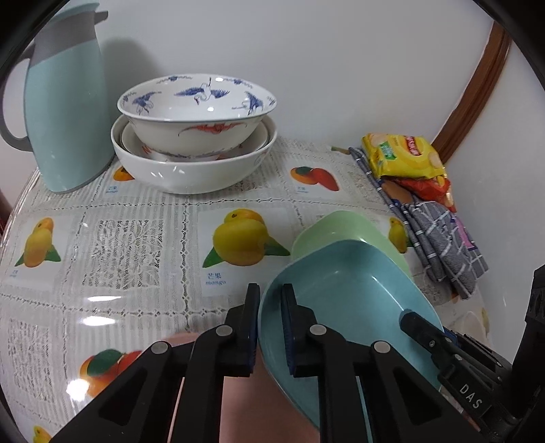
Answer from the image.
1. Could you tell me how far apart the point at (x=371, y=357) and the point at (x=220, y=350) really are? [mm]
58
2. Answer this for the image: the point at (x=371, y=357) closer to the camera than the point at (x=262, y=205)? Answer yes or no.
yes
3. How far into the scene is the point at (x=441, y=298), counting from the camera? [mm]
238
4. How much farther off is the point at (x=138, y=281) than the point at (x=220, y=350)? [mm]
81
5. Estimate depth: the point at (x=406, y=140). [mm]
326
6. What depth would a depth sensor at the camera report for the point at (x=140, y=262)? [mm]
161
7. how far is the point at (x=140, y=262) from the point at (x=441, y=298) in real life
[mm]
403
8. How far apart, point to point, are the point at (x=406, y=140) and the point at (x=138, y=281)? [mm]
490
